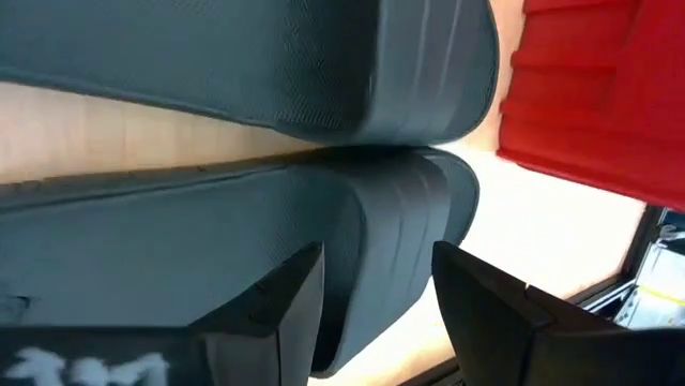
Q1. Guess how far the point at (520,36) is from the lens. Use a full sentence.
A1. Looking through the camera, the point at (520,36) is about 21.0 centimeters away.

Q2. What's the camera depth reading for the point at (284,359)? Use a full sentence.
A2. The camera depth at the point at (284,359) is 6.2 centimeters.

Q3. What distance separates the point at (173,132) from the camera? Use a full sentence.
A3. From the lens, the point at (173,132) is about 12.8 centimeters away.

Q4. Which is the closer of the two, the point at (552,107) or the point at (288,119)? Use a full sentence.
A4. Between the point at (552,107) and the point at (288,119), the one more in the foreground is the point at (288,119).

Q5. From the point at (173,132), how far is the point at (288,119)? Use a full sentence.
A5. A straight line from the point at (173,132) to the point at (288,119) would be 4.3 centimeters long.

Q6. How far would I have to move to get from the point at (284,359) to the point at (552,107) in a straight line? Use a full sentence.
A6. Measured point to point, the point at (284,359) and the point at (552,107) are 20.5 centimeters apart.

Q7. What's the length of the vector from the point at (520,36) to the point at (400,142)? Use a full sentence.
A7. The vector from the point at (520,36) to the point at (400,142) has a length of 12.4 centimeters.

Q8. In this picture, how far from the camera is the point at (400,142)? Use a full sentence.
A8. The distance between the camera and the point at (400,142) comes out to 15.4 centimeters.

